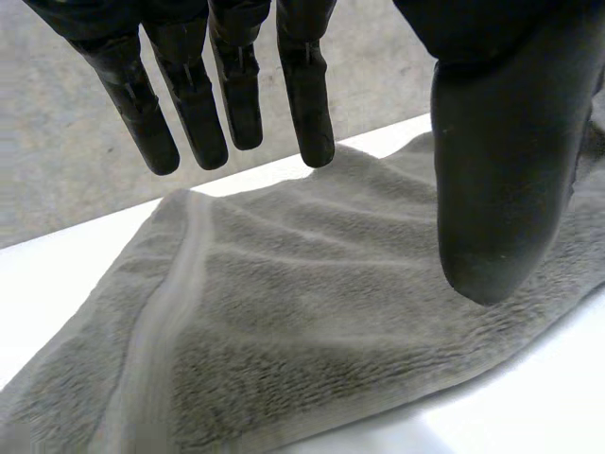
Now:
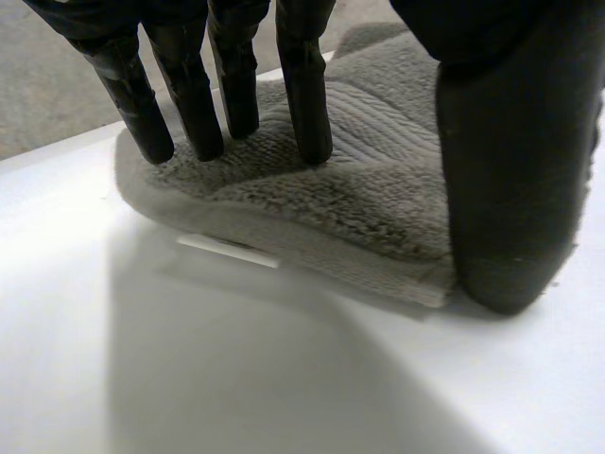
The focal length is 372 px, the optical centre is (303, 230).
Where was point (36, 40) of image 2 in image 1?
[74, 143]
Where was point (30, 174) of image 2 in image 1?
[57, 256]
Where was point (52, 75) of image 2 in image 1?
[83, 169]
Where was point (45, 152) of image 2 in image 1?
[70, 234]
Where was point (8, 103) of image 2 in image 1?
[45, 192]
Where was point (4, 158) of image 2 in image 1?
[35, 237]
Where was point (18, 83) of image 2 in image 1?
[55, 177]
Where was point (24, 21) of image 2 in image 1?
[67, 130]
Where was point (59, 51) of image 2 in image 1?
[91, 151]
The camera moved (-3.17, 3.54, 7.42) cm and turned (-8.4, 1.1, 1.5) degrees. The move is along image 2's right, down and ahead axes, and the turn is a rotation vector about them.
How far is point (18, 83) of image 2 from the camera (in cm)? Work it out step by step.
In image 1: (55, 177)
Lens distortion: small
With the camera's turn undone = (55, 177) rotated by (8.4, -1.1, -1.5) degrees = (34, 126)
Disparity in y = 126 - 83 = 43 px
Pixels from centre = 126 - 230 = -104 px
Depth = (focal length * move down - pixels from centre * move ahead) / disparity = (372 * 3.54 - (-104) * 7.42) / 43 = (1316.88 - (-771.68)) / 43 = 2088.56 / 43 = 48.6 cm
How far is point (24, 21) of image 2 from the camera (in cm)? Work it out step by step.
In image 1: (67, 130)
Lens distortion: small
With the camera's turn undone = (67, 130) rotated by (8.4, -1.1, -1.5) degrees = (41, 74)
Disparity in y = 74 - 21 = 53 px
Pixels from centre = 74 - 230 = -156 px
Depth = (focal length * move down - pixels from centre * move ahead) / disparity = (372 * 3.54 - (-156) * 7.42) / 53 = (1316.88 - (-1157.52)) / 53 = 2474.4 / 53 = 46.7 cm
